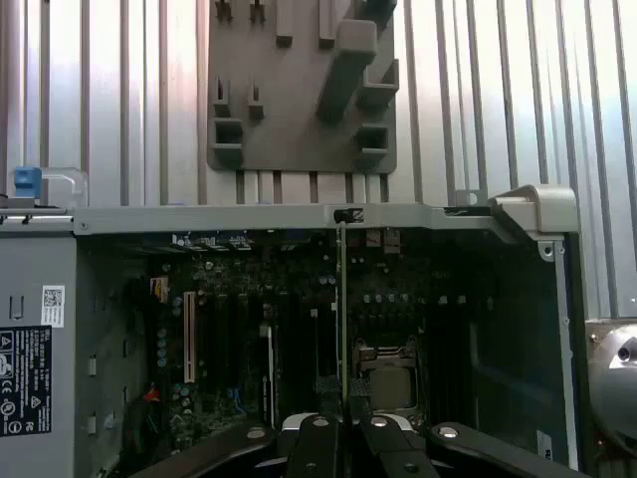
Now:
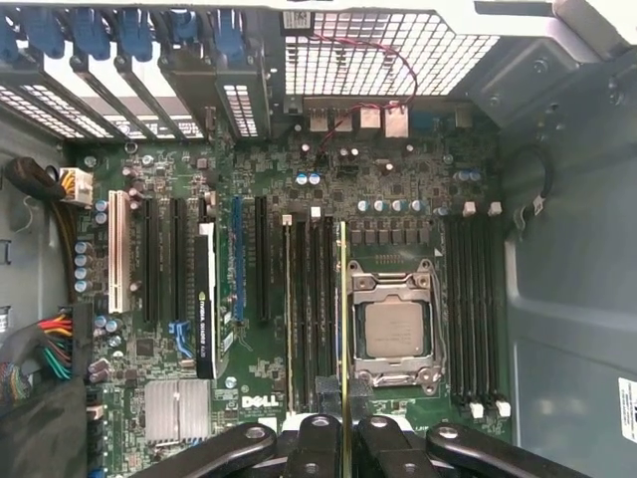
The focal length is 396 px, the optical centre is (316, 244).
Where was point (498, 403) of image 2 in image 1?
hidden
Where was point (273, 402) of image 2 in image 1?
hidden
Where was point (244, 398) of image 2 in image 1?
hidden
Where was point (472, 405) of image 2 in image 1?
hidden
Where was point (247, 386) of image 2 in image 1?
hidden
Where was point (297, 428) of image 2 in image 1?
on the gripper
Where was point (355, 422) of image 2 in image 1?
on the gripper
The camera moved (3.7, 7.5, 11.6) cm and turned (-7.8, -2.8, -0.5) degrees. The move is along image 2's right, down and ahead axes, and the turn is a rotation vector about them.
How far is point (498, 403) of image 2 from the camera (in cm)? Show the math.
In image 1: hidden, so can't triangulate
Depth by eye ≈ 28.6 cm
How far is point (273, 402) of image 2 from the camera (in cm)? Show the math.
In image 1: hidden, so can't triangulate
Depth by eye ≈ 29.0 cm
